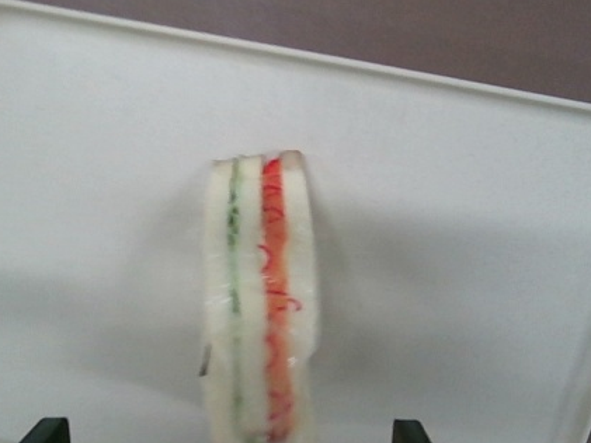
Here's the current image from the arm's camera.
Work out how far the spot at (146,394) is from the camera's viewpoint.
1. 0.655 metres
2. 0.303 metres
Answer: 2
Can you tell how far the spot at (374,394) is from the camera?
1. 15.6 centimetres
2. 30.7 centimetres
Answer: 2
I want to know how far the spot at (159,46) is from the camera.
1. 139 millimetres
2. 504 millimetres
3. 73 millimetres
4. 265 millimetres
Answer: 4
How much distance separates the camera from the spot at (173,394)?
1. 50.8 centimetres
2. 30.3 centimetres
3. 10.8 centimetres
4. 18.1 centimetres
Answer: 2
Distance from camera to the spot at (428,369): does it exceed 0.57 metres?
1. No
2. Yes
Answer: 1
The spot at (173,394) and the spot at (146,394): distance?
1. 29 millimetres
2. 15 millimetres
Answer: 2
